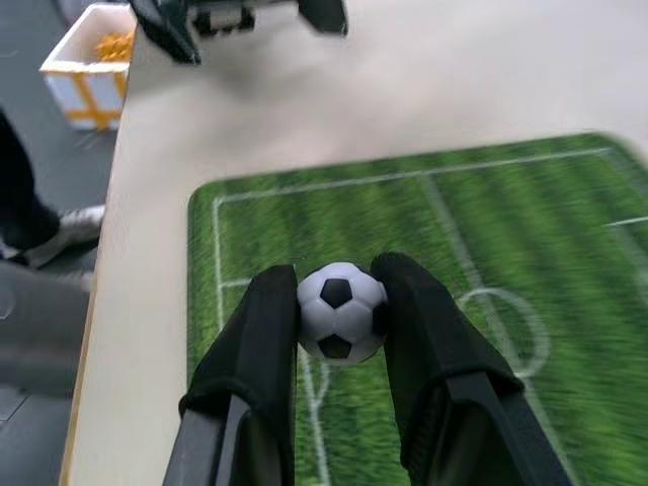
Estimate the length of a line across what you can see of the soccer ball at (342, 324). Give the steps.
Real size ≈ 2.1 cm
Edge pixels: (342, 262), (342, 365)
Size in the image = 365 - 262 = 103 px
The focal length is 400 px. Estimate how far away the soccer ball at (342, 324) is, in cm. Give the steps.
Depth = focal length * real size / size in the image = 400 * 2.1 / 103 = 8.2 cm
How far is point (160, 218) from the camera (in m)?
0.179
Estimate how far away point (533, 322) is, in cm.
14.5
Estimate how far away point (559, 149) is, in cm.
19.8
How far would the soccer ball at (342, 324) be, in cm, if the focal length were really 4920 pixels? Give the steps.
Depth = focal length * real size / size in the image = 4920 * 2.1 / 103 = 100.3 cm
